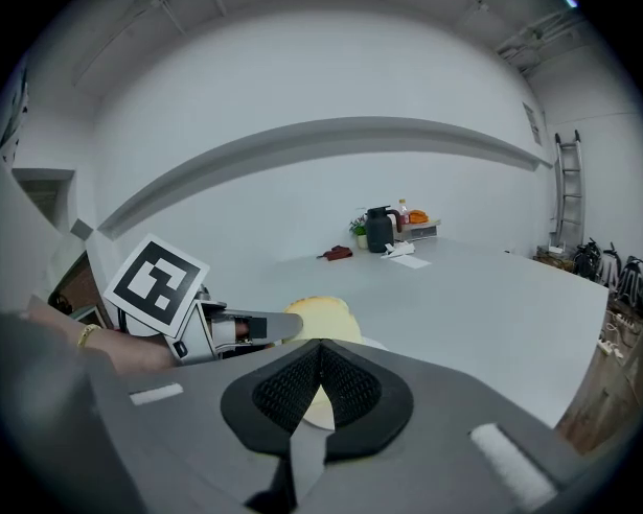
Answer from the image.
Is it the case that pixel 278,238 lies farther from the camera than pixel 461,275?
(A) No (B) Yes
(B) Yes
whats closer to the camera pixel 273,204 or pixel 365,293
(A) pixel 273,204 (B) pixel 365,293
(B) pixel 365,293
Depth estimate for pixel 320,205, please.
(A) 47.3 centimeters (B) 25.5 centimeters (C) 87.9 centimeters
(C) 87.9 centimeters
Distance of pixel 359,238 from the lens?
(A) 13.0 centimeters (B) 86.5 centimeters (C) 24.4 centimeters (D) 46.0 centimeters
(B) 86.5 centimeters
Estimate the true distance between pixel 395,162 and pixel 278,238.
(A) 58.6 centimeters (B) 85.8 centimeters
(B) 85.8 centimeters
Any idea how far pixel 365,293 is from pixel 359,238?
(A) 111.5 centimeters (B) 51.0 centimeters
(B) 51.0 centimeters
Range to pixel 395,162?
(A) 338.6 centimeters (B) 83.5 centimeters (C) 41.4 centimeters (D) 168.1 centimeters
(B) 83.5 centimeters
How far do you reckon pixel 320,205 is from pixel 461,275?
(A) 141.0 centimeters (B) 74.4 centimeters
(B) 74.4 centimeters
